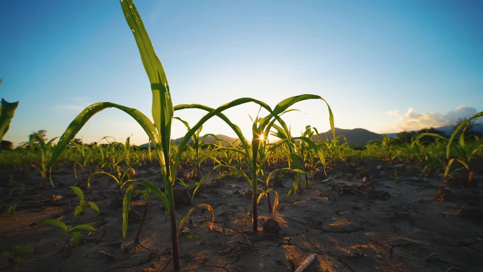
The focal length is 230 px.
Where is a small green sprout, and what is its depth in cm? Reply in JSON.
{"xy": [70, 231], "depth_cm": 36.8}
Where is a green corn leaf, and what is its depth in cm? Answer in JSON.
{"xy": [126, 208], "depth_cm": 31.8}
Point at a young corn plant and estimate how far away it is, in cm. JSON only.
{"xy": [260, 145], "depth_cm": 46.2}
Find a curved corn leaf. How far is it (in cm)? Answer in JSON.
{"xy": [94, 111], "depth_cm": 30.3}
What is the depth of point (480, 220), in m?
0.503
